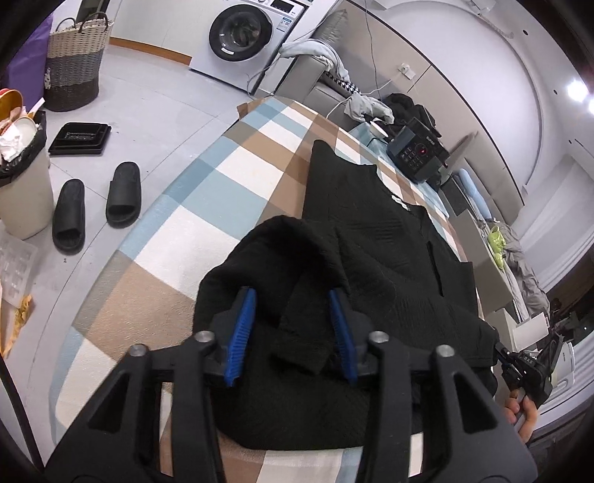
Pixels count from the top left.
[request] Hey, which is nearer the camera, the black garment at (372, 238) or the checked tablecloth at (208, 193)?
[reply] Should be the checked tablecloth.
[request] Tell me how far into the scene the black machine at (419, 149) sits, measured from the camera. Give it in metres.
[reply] It's 0.977 metres away.
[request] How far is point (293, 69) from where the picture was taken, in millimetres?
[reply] I'd say 1382 millimetres.
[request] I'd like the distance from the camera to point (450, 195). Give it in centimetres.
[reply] Depth: 259.5 centimetres.
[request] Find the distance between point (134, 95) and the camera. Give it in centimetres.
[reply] Looks like 106.3 centimetres.
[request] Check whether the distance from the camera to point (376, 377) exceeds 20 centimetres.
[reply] No
